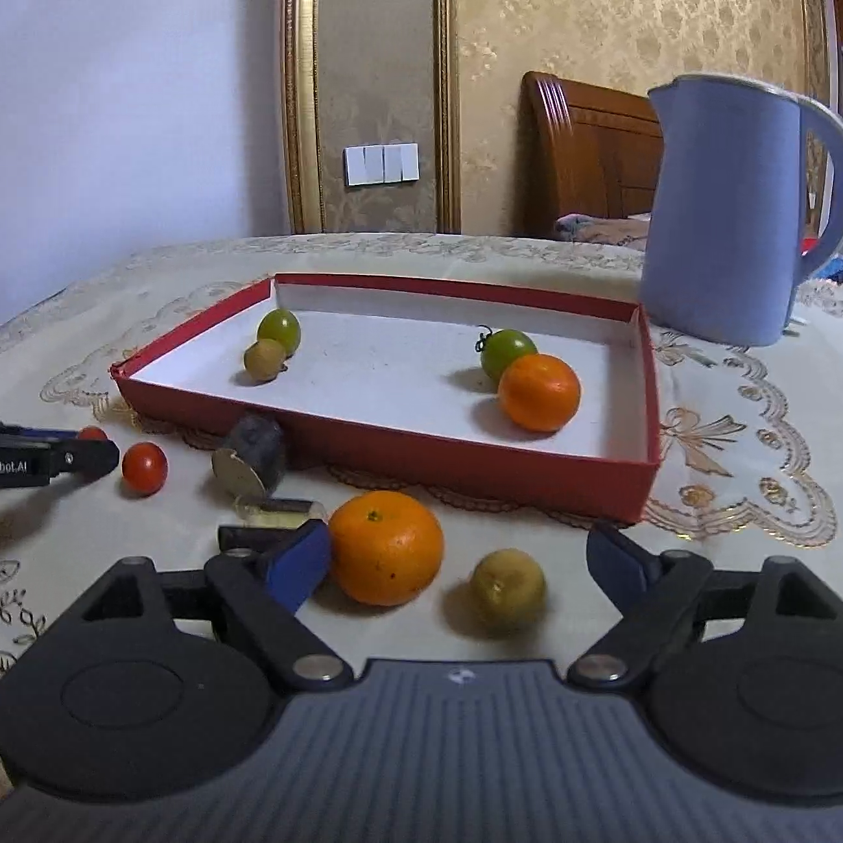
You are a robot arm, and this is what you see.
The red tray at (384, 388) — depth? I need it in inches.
11.6 inches.

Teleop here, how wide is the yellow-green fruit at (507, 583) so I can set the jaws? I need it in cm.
2.5 centimeters.

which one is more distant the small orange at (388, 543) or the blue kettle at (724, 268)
The blue kettle.

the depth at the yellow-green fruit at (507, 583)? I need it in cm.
15.1 centimeters.

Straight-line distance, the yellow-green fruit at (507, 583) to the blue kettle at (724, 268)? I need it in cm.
32.7 centimeters.

